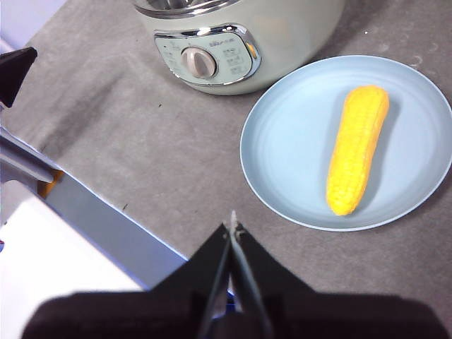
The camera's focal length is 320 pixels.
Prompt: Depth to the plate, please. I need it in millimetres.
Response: around 362mm

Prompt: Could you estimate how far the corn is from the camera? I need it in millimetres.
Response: around 285mm

